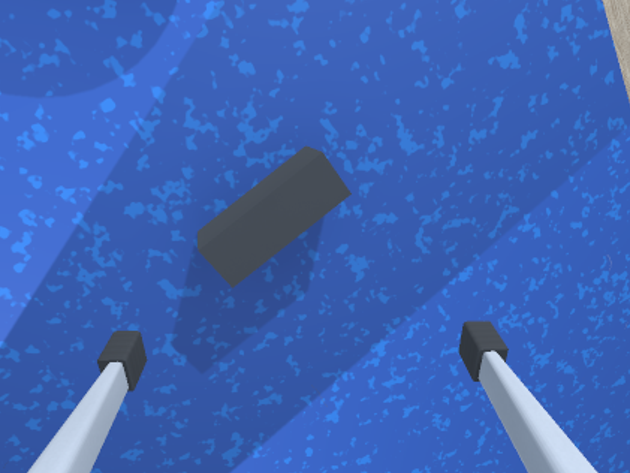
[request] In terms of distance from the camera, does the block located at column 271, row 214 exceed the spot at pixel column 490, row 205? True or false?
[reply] false
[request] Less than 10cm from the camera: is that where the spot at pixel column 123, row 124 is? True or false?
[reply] false
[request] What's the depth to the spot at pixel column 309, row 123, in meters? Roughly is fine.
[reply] The depth is 0.21m.
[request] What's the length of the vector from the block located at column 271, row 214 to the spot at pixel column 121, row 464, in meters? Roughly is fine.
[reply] They're about 0.17m apart.
